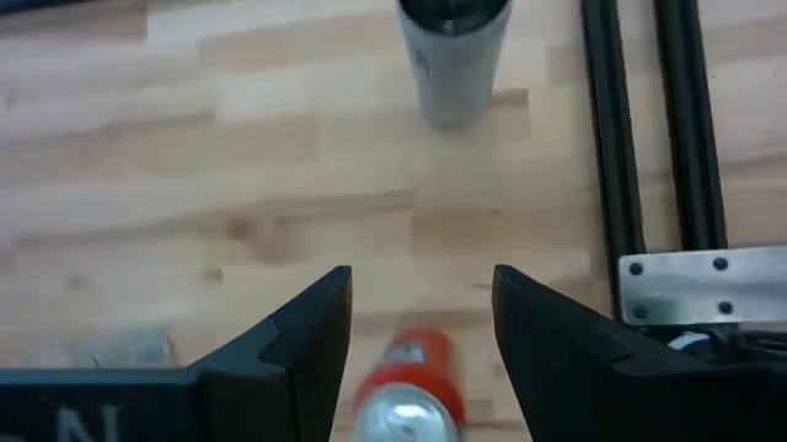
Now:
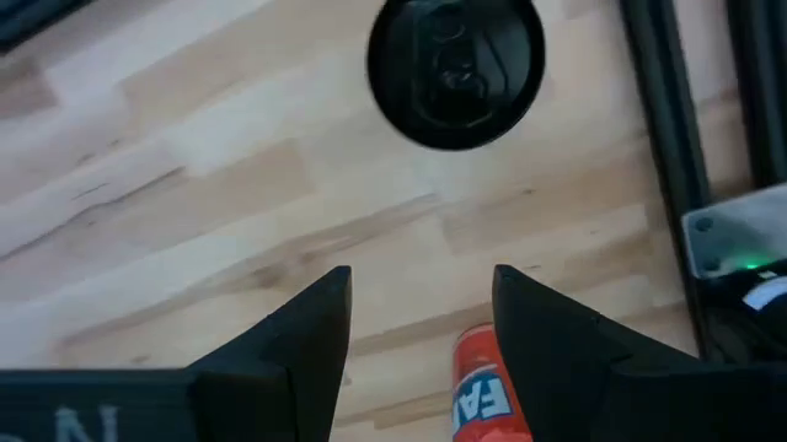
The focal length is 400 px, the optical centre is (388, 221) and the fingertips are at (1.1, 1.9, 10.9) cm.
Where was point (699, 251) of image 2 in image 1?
[630, 295]
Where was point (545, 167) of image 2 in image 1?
[512, 193]
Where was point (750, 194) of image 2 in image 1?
[678, 252]
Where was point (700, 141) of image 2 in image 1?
[639, 206]
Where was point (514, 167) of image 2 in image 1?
[487, 187]
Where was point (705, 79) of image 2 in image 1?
[646, 156]
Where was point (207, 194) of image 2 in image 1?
[223, 139]
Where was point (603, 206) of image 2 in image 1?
[554, 242]
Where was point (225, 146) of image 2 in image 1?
[258, 104]
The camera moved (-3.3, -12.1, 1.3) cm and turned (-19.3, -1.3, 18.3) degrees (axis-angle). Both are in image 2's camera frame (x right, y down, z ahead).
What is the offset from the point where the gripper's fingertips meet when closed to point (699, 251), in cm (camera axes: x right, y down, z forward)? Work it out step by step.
In image 1: (630, 295)
Lens distortion: small
With the camera's turn undone = (630, 295) rotated by (19.3, 1.3, -18.3) degrees = (639, 76)
Shift in y = 76 − 251 = -175 px
Pixels from centre = 76 − 221 = -145 px
Depth = (focal length × move down − pixels from centre × move ahead) ÷ shift = (400 × (-12.1) − (-145) × 1.3) ÷ (-175) = (-4840 − (-188.5)) ÷ (-175) = -4651.5 ÷ (-175) = 26.6 cm
Right of the camera ≈ 21.0 cm
Down from the camera ≈ 2.0 cm
From the fingertips = (right, down, depth) − fingertips = (21.0, 2.0, 26.6) − (1.1, 1.9, 10.9) = (19.9, 0.1, 15.7) cm
Would the fingertips close on that exact spot? no
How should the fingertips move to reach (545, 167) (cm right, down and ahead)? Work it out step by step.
In image 1: (512, 193)
Lens distortion: small
With the camera's turn undone = (512, 193) rotated by (19.3, 1.3, -18.3) degrees = (496, 5)
Shift in y = 5 − 167 = -162 px
Pixels from centre = 5 − 221 = -216 px
Depth = (focal length × move down − pixels from centre × move ahead) ÷ shift = (400 × (-12.1) − (-216) × 1.3) ÷ (-162) = (-4840 − (-280.8)) ÷ (-162) = -4559.2 ÷ (-162) = 28.1 cm
Right of the camera = (x − centre x) × depth ÷ focal length = (545 − 388) × 28.1 ÷ 400 = 11.0 cm
Down from the camera = (y − centre y) × depth ÷ focal length = (167 − 221) × 28.1 ÷ 400 = -3.8 cm
From the fingertips = (right, down, depth) − fingertips = (11.0, -3.8, 28.1) − (1.1, 1.9, 10.9) = (9.9, -5.7, 17.2) cm
Would the fingertips close on that exact spot? no
